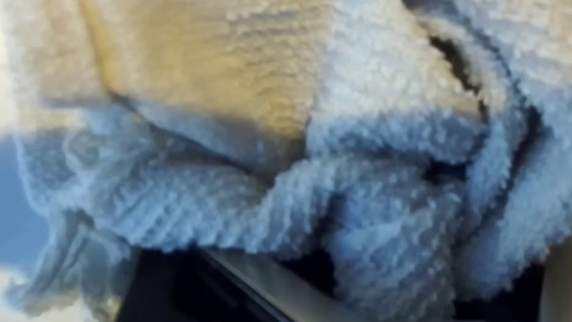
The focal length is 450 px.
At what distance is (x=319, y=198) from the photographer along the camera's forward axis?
9.3cm

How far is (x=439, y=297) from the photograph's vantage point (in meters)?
0.090

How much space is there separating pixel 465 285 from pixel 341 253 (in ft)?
0.095

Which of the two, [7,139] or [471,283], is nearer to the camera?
[471,283]

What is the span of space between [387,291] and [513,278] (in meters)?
0.027

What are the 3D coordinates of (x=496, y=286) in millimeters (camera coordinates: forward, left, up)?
(95, -45, -27)

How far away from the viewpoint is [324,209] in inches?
3.66

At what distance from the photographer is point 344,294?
0.306 feet

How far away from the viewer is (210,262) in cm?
9.8

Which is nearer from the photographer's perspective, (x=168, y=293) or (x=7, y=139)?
(x=168, y=293)

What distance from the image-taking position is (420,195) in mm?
90

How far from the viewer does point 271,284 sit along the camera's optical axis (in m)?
0.090

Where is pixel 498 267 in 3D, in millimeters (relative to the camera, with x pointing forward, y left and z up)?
(93, -44, -22)

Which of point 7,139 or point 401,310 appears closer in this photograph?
point 401,310

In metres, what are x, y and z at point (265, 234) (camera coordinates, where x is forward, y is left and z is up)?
(0.096, 0.004, -0.016)

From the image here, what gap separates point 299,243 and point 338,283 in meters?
0.012

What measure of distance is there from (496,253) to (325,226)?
3.6cm

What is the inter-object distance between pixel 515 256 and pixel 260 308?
0.173 ft

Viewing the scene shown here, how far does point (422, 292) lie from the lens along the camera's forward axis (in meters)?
0.089

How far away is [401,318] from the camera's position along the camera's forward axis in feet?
0.293
